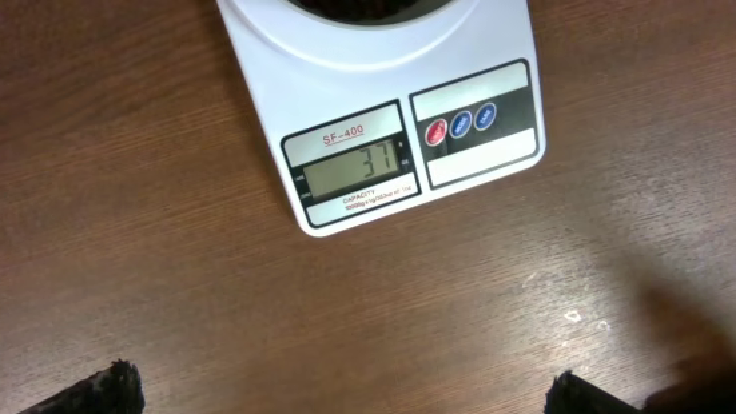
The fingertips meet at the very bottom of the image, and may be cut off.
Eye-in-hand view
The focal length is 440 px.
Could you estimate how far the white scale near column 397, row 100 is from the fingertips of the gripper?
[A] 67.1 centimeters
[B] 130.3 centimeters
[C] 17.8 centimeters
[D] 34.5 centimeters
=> C
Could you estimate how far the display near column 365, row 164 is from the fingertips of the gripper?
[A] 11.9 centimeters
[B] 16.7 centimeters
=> B
